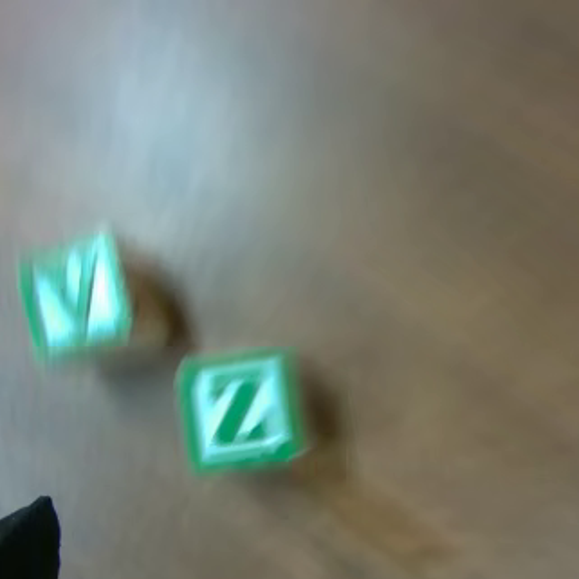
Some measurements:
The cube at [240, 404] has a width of 0.031 meters.
